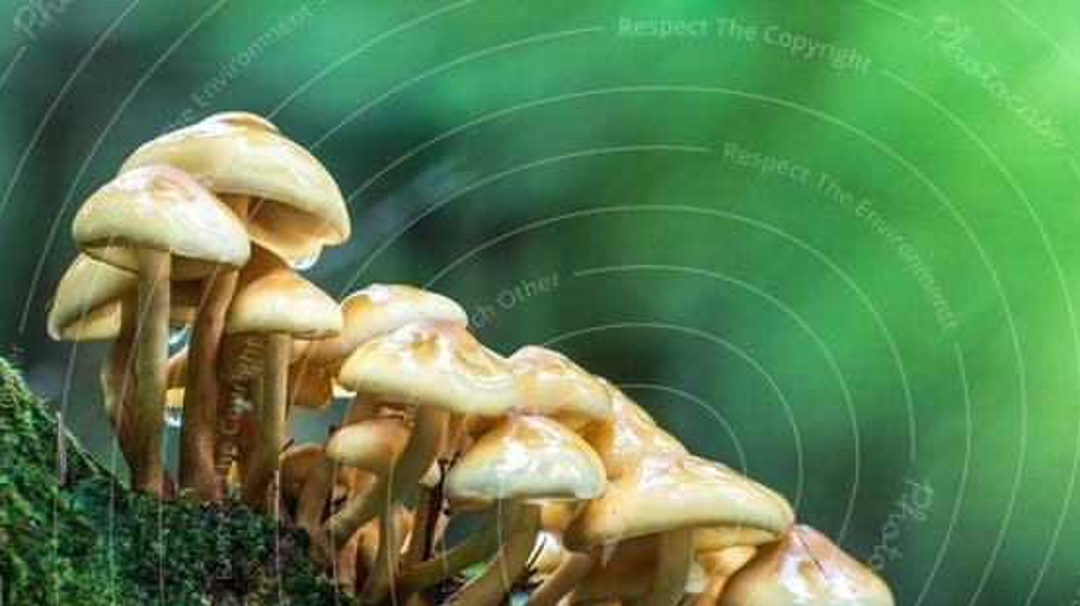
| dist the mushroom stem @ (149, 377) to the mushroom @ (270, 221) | 0.05 m |
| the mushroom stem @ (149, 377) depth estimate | 0.40 m |
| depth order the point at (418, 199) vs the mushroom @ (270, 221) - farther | the point at (418, 199) |
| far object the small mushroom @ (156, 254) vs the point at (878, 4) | the point at (878, 4) |
